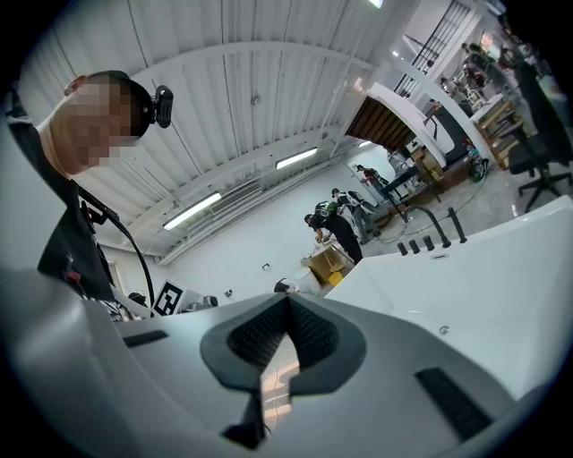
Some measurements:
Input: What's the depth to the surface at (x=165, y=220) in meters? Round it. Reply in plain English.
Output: Approximately 2.0 metres.
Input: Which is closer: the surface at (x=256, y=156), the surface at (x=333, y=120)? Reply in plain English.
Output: Closer: the surface at (x=256, y=156)
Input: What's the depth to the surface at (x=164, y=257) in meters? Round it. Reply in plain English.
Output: It's about 2.6 metres away.
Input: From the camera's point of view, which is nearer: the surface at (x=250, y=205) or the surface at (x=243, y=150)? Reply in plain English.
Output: The surface at (x=243, y=150) is in front.
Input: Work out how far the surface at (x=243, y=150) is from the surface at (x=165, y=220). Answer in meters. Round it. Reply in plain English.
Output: Estimated: 1.9 metres.
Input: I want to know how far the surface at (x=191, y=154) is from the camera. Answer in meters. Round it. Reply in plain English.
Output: I'd estimate 1.5 metres.
